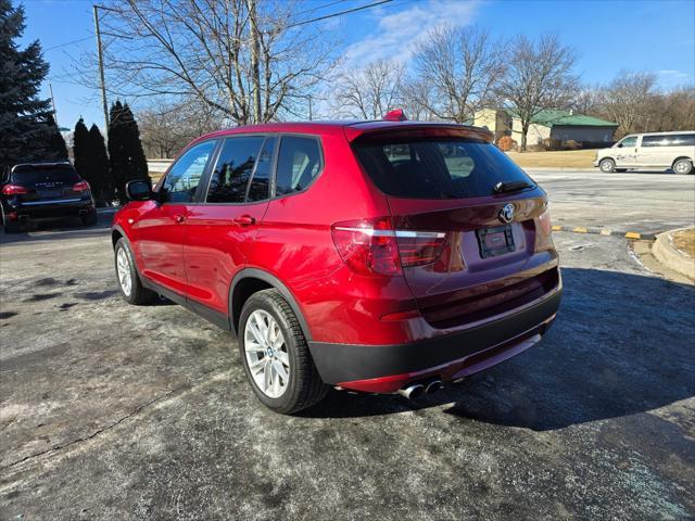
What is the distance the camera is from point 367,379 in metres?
2.36

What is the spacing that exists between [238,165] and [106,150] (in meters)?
16.4

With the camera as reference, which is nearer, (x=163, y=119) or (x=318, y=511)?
(x=318, y=511)

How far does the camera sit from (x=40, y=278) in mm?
6438

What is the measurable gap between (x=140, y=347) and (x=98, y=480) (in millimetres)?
1730

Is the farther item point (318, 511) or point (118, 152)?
point (118, 152)

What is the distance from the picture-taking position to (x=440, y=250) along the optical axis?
232 cm

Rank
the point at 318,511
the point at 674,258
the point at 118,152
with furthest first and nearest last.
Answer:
the point at 118,152 > the point at 674,258 > the point at 318,511

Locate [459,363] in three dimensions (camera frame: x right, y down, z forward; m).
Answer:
(0.58, 0.53, 2.43)

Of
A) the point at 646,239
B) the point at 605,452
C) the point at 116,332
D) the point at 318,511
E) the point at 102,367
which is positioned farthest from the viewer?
the point at 646,239

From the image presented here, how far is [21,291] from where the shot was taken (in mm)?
5820

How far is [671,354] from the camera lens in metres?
3.72

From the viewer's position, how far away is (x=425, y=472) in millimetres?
2404

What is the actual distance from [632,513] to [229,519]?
182cm

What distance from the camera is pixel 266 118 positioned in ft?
42.1

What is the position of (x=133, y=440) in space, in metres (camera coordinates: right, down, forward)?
(-1.23, 1.03, 2.70)

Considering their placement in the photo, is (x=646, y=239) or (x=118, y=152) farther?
(x=118, y=152)

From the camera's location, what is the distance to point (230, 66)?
1223cm

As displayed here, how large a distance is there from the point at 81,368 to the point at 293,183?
232 centimetres

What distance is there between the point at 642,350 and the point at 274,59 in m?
11.3

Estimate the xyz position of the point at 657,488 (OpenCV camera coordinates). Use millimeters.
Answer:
(1505, 1110, 2279)

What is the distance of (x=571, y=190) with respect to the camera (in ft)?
56.3

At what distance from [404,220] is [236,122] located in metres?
11.8
